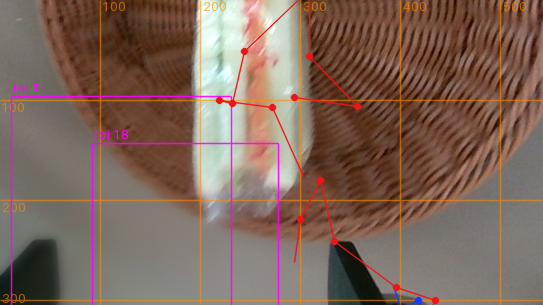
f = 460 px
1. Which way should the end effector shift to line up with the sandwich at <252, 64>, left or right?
right
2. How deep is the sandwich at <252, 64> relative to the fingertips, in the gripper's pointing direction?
7.2 cm
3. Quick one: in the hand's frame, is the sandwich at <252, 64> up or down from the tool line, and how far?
up: 5.8 cm
